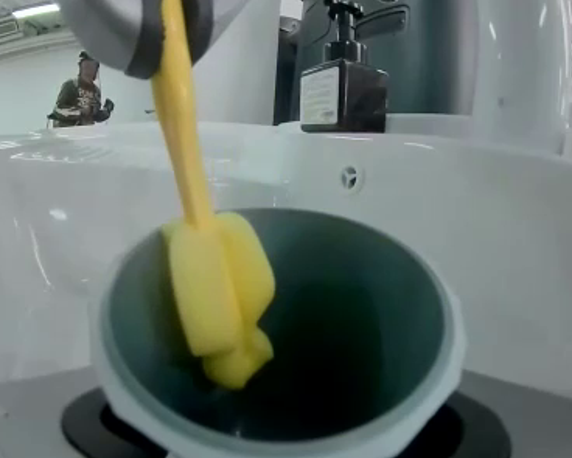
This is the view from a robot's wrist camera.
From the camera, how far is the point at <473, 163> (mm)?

The camera is 98 millimetres from the point at <473, 163>.

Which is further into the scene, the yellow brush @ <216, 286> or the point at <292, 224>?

The point at <292, 224> is further.

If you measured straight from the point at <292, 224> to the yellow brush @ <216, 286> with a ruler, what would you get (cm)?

4.2 centimetres

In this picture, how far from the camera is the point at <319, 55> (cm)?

It's about 48.8 centimetres away.

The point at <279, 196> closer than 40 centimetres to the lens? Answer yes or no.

yes

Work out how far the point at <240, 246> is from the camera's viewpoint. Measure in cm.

Maybe 6.9 centimetres.

